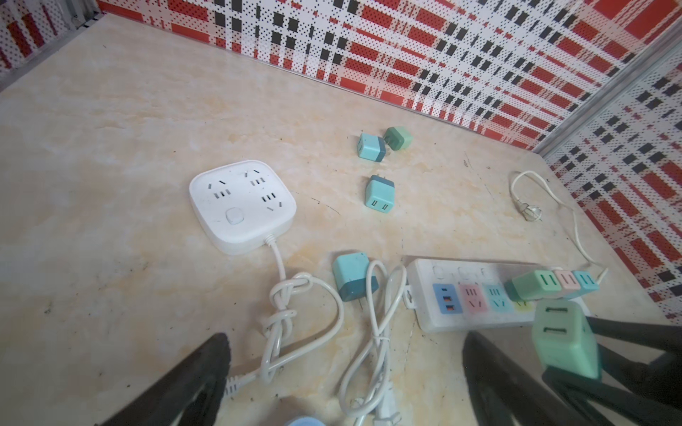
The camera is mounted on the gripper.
> if the fingers only open to 3 in, is the teal plug at pixel (x=349, y=268) narrow enough for them? Yes or no?
Yes
> If a person carried the mint green plug at pixel (x=564, y=340) to the white power strip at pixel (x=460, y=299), would they be moving it farther from the camera or closer to the camera?
Farther
> left or right: which way should the mint green plug at pixel (x=564, y=340) move to be centred horizontally in the shot?
Left
> Is the teal plug at pixel (x=349, y=268) farther from the camera or closer to it than the mint green plug at pixel (x=564, y=340)?
Farther
> Someone wants to drag the teal plug at pixel (x=349, y=268) to the white power strip. Do they drag it right or left in the picture?
Right
> Which way does the mint green plug at pixel (x=564, y=340) have to go in the picture to reach the teal plug at pixel (x=349, y=268)? Up or down?
Up
